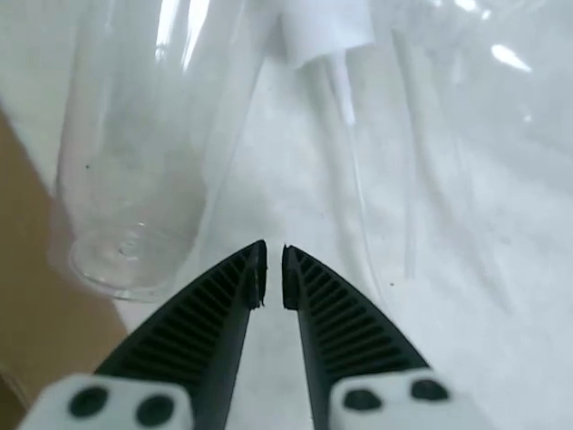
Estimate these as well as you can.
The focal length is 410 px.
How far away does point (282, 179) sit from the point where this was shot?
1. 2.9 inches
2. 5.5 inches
2
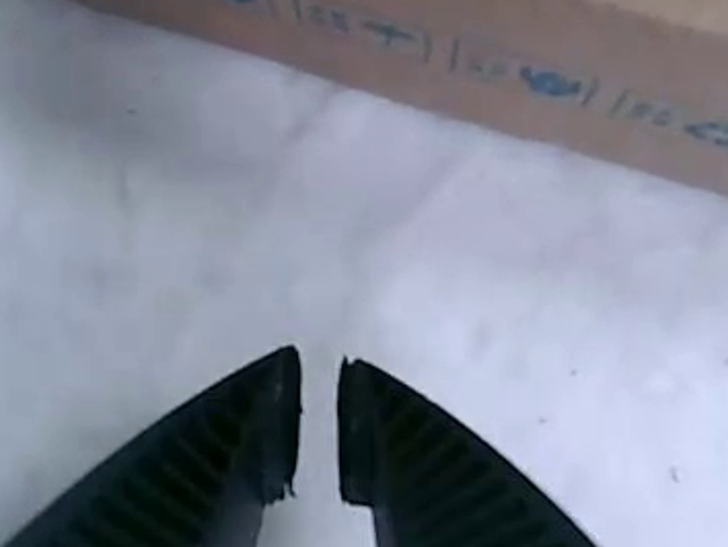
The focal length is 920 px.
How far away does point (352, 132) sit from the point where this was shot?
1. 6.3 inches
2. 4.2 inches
1
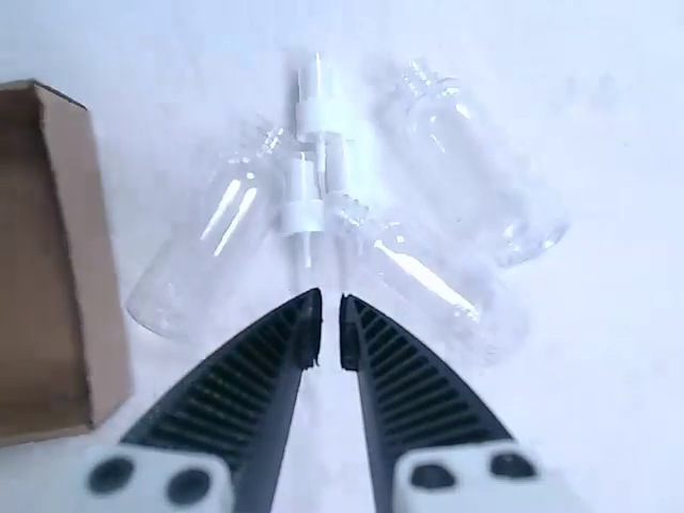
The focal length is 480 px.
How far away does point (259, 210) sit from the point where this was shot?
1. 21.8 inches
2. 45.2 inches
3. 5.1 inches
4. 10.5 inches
4
